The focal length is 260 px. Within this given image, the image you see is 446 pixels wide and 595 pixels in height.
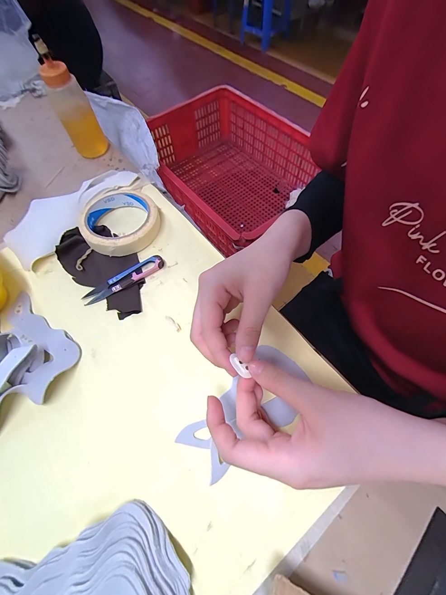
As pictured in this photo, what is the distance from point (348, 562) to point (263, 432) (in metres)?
0.12

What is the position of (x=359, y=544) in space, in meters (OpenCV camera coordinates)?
(0.106, 0.191, 0.200)

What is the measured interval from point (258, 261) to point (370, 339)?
0.19 m

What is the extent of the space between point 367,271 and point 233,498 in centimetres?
25.1

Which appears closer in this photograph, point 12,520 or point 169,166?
point 12,520

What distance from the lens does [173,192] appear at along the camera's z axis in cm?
80.9

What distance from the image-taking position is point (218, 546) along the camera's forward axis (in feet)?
0.66

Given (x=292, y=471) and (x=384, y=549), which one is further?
(x=384, y=549)

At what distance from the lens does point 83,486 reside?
22.1 centimetres

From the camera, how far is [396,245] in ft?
0.79

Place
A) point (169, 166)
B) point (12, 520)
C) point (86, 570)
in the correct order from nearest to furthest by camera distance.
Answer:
point (86, 570), point (12, 520), point (169, 166)

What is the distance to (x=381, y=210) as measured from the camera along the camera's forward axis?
0.791ft

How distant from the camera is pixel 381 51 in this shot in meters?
0.19

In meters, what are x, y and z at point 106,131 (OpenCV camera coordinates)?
(-0.292, -0.415, 0.647)

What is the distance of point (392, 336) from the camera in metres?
0.28

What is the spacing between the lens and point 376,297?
0.903ft

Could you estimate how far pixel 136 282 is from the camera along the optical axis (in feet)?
1.01

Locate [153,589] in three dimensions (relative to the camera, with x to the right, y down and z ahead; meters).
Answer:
(-0.047, 0.199, 0.176)

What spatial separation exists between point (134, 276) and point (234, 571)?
0.926ft

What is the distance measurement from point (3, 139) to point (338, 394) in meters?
0.63

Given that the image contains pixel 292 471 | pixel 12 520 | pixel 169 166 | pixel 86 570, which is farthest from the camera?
pixel 169 166

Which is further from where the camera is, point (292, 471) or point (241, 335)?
point (241, 335)

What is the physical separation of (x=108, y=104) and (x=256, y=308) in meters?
0.71
